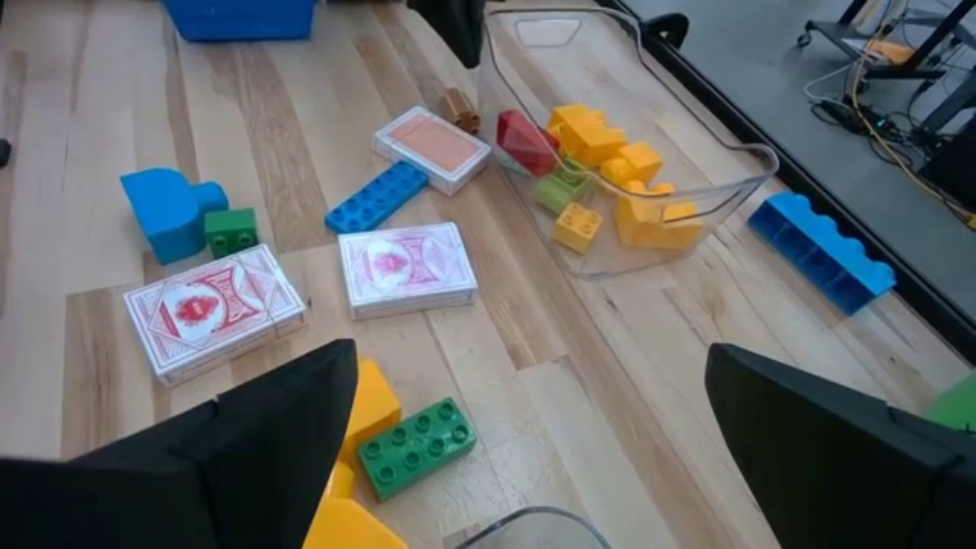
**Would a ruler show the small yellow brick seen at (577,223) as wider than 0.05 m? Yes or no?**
No

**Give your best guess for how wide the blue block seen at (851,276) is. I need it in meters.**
roughly 0.05 m

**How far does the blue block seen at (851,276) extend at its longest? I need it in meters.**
Best guess, 0.12 m.

